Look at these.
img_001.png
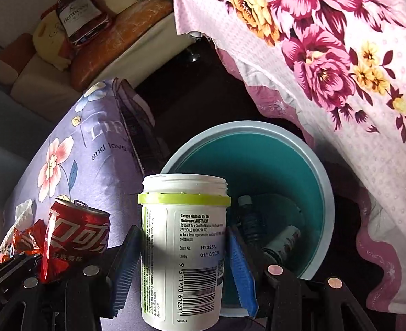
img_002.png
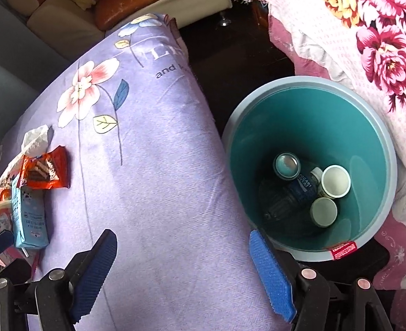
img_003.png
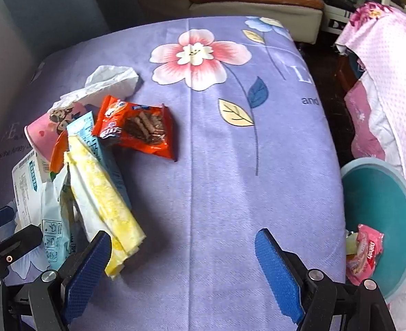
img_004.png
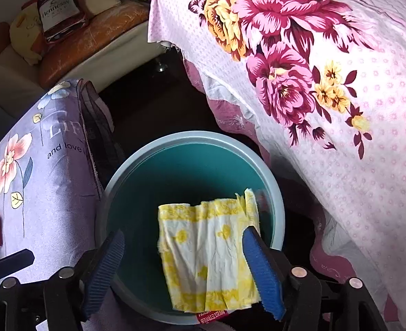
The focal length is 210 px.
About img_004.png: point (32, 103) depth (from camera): 76 centimeters
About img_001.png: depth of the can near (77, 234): 14 centimeters
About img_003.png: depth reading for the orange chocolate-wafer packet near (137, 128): 22 centimeters
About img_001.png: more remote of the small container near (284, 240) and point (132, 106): point (132, 106)
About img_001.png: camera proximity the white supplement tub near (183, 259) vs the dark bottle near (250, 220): the white supplement tub
